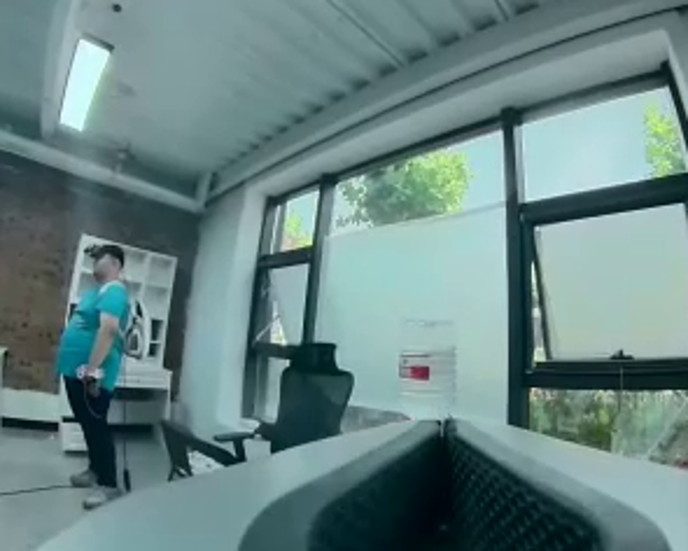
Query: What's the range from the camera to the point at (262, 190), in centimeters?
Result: approximately 396 cm
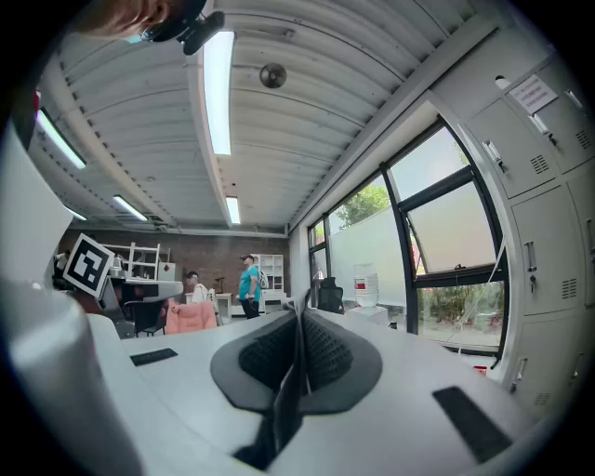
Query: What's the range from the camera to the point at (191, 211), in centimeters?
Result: approximately 352 cm
